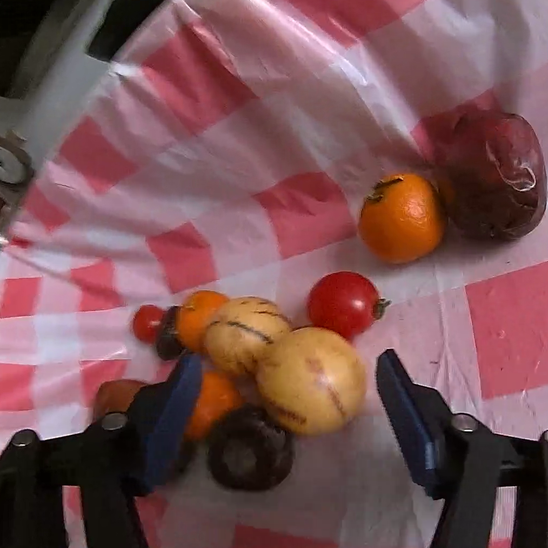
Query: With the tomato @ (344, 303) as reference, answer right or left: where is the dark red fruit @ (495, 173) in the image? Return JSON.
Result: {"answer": "right"}
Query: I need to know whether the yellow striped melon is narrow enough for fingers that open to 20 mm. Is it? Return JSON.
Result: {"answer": false}
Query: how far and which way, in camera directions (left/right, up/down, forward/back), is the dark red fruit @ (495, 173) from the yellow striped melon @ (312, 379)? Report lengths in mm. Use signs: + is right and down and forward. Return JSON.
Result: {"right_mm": 74, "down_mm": -79, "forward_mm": -6}
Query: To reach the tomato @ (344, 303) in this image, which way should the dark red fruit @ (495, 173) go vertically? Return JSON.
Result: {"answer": "down"}
